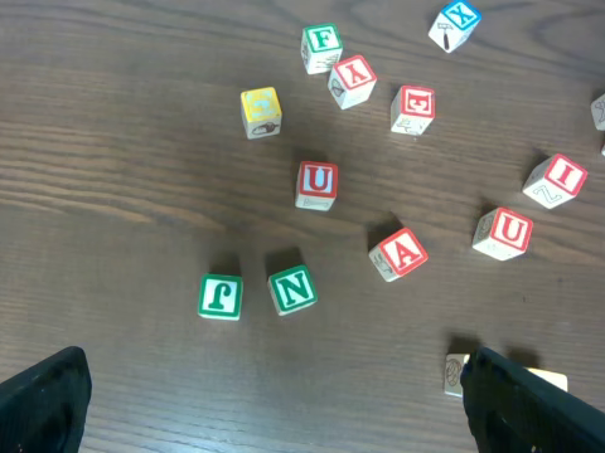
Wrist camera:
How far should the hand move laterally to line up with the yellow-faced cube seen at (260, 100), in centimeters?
Left 1.1 cm

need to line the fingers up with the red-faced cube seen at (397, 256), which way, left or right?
Right

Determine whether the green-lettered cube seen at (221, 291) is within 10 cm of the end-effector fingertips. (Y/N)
N

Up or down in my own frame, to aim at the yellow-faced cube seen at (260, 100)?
Up

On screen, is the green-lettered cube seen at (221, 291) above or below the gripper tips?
Above

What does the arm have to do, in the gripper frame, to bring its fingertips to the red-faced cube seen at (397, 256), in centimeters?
Right 9.7 cm, down 8.7 cm and forward 20.4 cm

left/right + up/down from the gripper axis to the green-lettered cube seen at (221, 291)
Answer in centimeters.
Left 3.8 cm and down 10.3 cm

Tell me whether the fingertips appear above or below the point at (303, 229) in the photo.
Below

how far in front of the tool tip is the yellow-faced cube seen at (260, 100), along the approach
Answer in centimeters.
Approximately 29.1 cm

